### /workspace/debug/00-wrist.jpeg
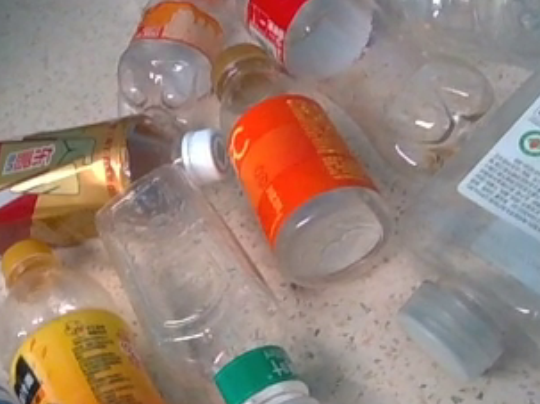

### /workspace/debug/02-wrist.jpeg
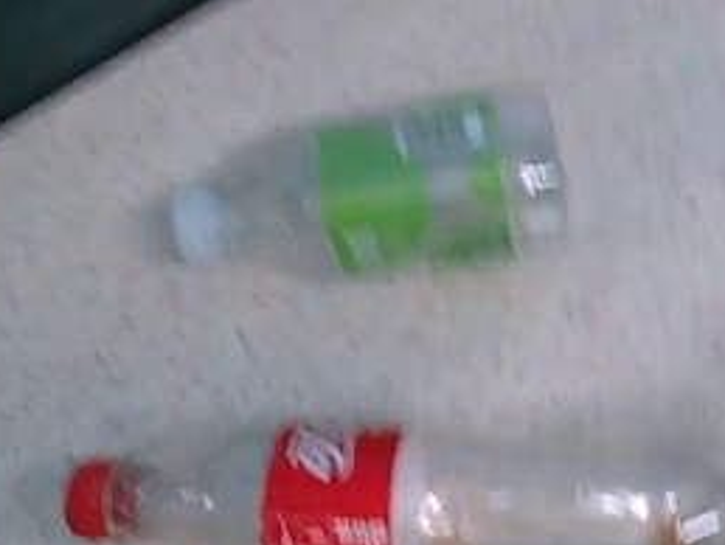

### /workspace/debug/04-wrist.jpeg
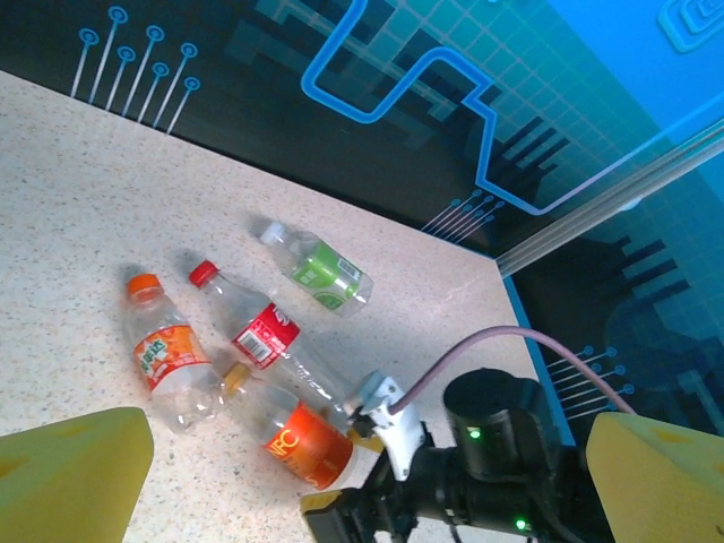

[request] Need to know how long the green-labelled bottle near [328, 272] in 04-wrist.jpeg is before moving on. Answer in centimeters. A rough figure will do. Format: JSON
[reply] {"value_cm": 16}
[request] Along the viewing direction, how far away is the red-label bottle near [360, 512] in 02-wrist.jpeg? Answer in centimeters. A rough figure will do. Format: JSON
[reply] {"value_cm": 36}
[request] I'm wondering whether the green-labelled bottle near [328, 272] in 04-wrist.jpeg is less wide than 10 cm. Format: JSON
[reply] {"value": true}
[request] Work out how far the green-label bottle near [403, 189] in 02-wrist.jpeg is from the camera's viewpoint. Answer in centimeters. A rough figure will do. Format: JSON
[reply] {"value_cm": 43}
